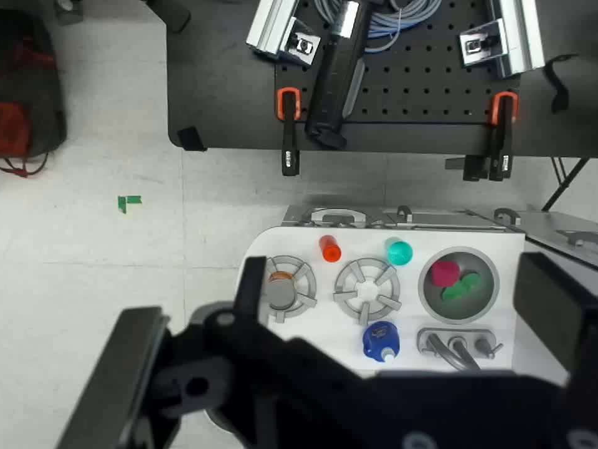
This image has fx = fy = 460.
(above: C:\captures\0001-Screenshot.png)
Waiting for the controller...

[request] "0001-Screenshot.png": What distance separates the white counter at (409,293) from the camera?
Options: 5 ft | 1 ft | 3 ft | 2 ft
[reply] 3 ft
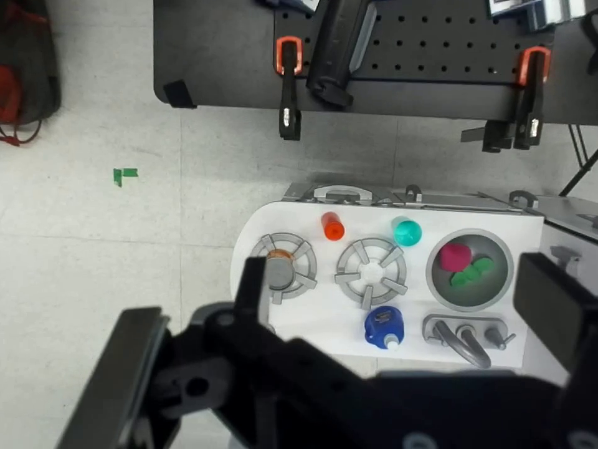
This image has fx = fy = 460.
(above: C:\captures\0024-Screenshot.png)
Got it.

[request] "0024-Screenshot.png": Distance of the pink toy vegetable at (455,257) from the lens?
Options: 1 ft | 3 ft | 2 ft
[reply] 3 ft
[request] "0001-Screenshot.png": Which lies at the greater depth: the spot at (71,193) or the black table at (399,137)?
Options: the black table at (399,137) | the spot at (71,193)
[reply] the spot at (71,193)
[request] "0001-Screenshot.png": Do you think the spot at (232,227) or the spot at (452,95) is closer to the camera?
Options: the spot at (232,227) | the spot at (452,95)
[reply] the spot at (452,95)
